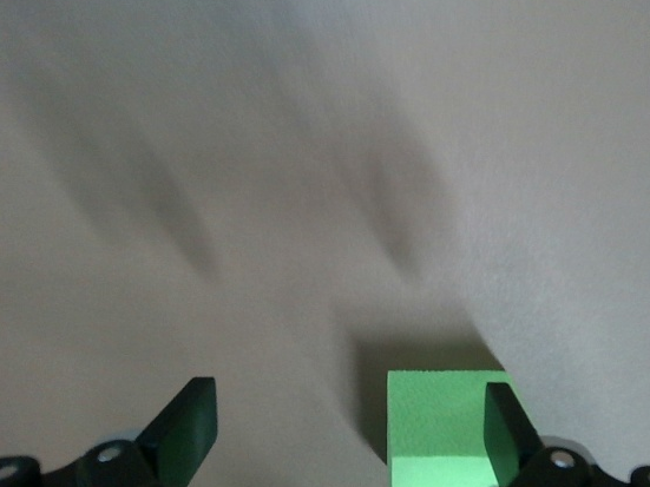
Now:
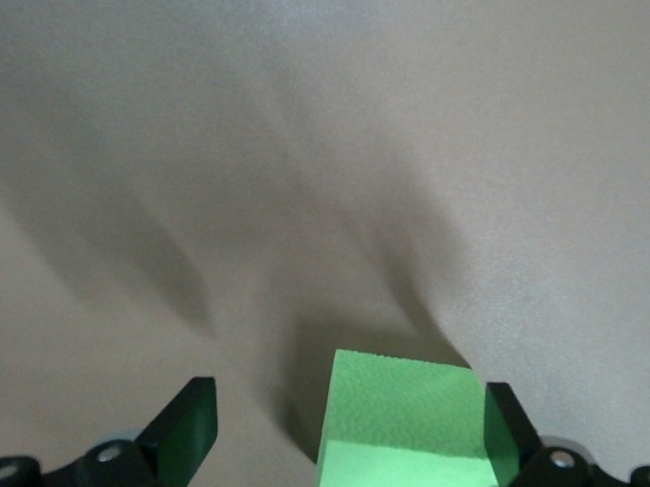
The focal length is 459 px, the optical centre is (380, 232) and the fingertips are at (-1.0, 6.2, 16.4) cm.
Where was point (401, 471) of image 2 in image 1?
[454, 473]
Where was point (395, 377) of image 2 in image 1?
[440, 391]
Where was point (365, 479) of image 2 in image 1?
[426, 482]
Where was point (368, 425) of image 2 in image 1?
[422, 439]
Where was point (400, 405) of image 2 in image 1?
[447, 416]
